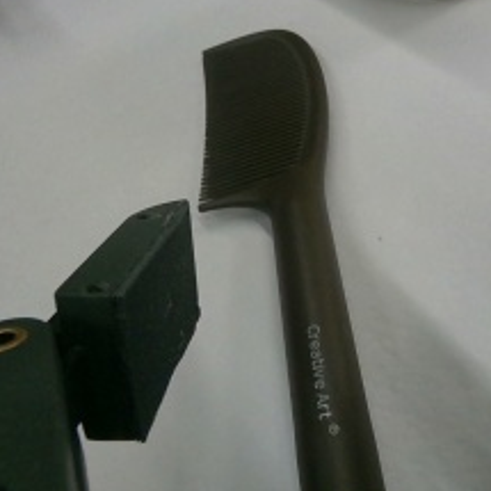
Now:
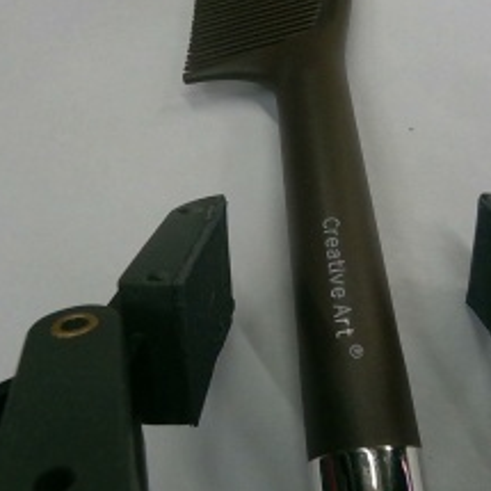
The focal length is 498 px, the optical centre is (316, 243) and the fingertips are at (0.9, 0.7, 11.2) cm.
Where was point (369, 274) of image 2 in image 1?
[344, 369]
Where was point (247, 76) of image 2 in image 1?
[248, 204]
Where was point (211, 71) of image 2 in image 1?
[220, 201]
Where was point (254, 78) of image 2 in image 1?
[254, 205]
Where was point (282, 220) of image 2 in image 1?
[278, 322]
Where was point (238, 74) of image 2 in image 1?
[241, 202]
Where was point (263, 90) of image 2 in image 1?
[261, 214]
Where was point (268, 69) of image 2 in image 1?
[264, 198]
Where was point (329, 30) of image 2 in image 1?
[310, 165]
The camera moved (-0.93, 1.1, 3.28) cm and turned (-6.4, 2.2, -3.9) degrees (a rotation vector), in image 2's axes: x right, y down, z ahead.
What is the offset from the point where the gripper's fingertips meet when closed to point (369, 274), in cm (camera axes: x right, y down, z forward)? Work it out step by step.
Match in image 1: (344, 369)
Lens distortion: small
With the camera's turn undone = (344, 369) rotated by (6.4, -2.2, 3.9) degrees = (318, 312)
Shift in x = 318 - 369 = -51 px
Pixels from centre = 318 - 316 = 2 px
Depth = (focal length · move right - pixels from centre · move ahead) / shift = (498 · (-0.93) - 2 · 3.28) / (-51) = (-463.14 - 6.56) / (-51) = -469.7 / (-51) = 9.2 cm
Right of the camera = (x - centre x) · depth / focal length = (369 - 316) · 9.2 / 498 = 1.0 cm
Down from the camera = (y - centre y) · depth / focal length = (274 - 243) · 9.2 / 498 = 0.6 cm
From the fingertips = (right, down, depth) - fingertips = (1.0, 0.6, 9.2) - (0.9, 0.7, 11.2) = (0.1, -0.1, -2.0) cm
Between the fingers? yes
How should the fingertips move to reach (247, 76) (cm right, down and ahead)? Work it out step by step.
Match in image 1: (248, 204)
Lens distortion: small
With the camera's turn undone = (248, 204) rotated by (6.4, -2.2, 3.9) degrees = (232, 142)
Shift in y = 142 - 76 = 66 px
Pixels from centre = 142 - 243 = -101 px
Depth = (focal length · move down - pixels from centre · move ahead) / shift = (498 · 1.1 - (-101) · 3.28) / 66 = (547.8 - (-331.28)) / 66 = 879.08 / 66 = 13.3 cm
Right of the camera = (x - centre x) · depth / focal length = (247 - 316) · 13.3 / 498 = -1.8 cm
Down from the camera = (y - centre y) · depth / focal length = (76 - 243) · 13.3 / 498 = -4.5 cm
From the fingertips = (right, down, depth) - fingertips = (-1.8, -4.5, 13.3) - (0.9, 0.7, 11.2) = (-2.7, -5.2, 2.1) cm
Between the fingers? no
